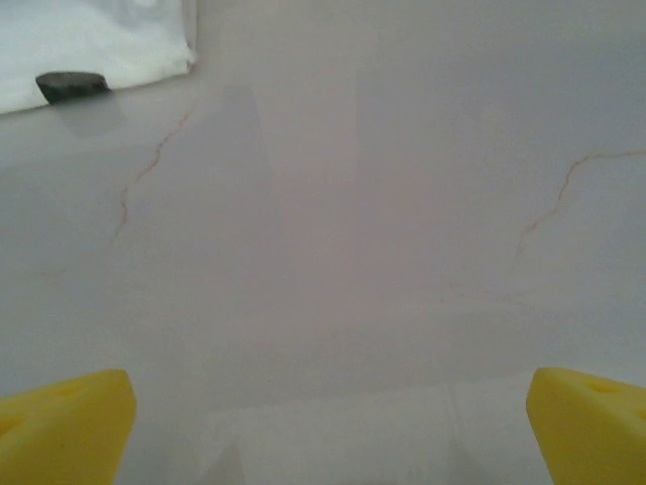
Q: Based on this photo, what's the distance between the spot at (214, 45) and the spot at (388, 442)? Report lengths in millimeters.
A: 262 millimetres
Q: If you measured from the camera, how much farther would the spot at (270, 49) be than the spot at (73, 16)? Report lengths in millimeters.
A: 48 millimetres
Q: is the spot at (214, 45) nearer to camera compared to the spot at (388, 442)
Write 1 for yes and 0 for no.
A: 0
